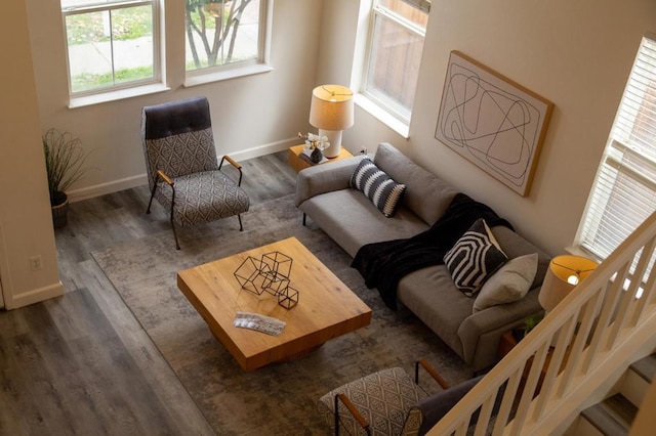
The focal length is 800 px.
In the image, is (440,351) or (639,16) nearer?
(639,16)

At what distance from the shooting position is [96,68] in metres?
6.93

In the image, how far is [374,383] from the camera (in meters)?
5.04

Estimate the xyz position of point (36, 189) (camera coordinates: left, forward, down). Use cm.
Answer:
(205, 566, -20)

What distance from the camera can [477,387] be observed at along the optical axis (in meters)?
3.24

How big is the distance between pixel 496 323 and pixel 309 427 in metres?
1.48

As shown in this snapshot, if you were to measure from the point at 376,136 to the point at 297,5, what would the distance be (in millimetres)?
1480

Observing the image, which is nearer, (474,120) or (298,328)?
(298,328)

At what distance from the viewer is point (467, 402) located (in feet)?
10.6

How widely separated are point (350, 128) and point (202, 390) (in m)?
3.47

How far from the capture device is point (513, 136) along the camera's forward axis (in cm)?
619

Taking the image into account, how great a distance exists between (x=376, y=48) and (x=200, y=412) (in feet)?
12.9

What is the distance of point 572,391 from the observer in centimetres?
355

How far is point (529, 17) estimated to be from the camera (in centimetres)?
586

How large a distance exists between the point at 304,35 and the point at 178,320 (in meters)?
3.33

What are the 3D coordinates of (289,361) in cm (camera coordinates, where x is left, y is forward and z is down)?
(28, 584, 105)

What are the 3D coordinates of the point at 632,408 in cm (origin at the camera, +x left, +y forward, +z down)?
(-140, 368, 87)

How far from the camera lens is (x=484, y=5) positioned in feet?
20.4

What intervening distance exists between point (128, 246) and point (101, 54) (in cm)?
166

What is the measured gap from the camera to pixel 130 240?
22.6 ft
